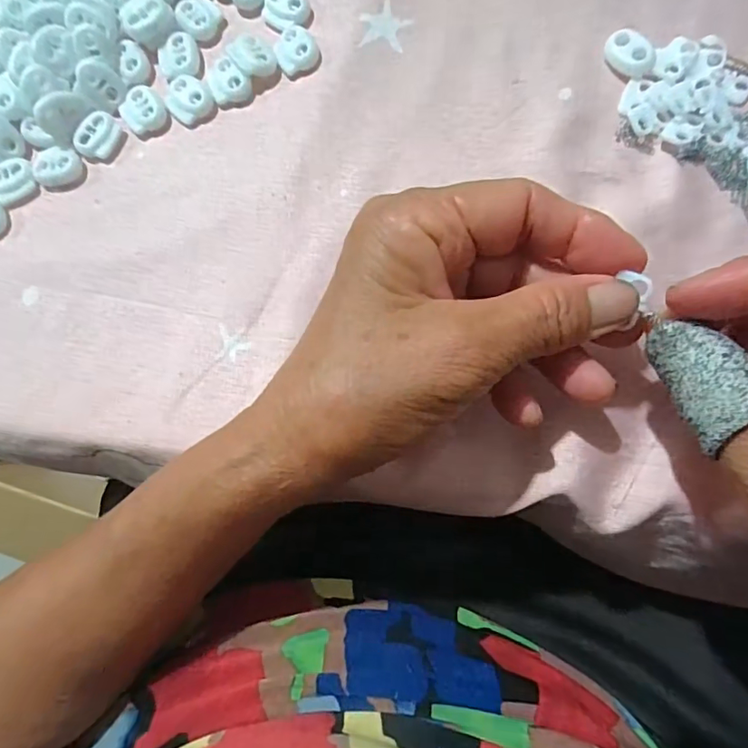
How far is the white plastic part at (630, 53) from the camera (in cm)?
21.4
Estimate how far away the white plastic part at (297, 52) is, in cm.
23.0
